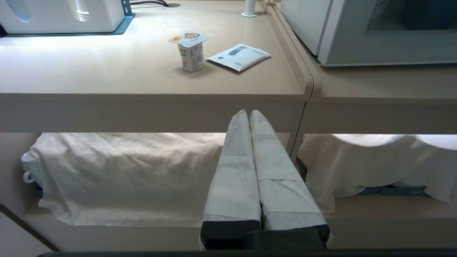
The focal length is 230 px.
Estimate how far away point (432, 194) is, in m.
0.785
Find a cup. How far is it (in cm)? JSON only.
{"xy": [190, 51], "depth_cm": 45.2}
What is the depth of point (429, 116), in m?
0.468
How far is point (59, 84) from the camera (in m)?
0.440
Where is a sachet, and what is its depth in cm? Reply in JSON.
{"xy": [239, 56], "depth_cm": 52.6}
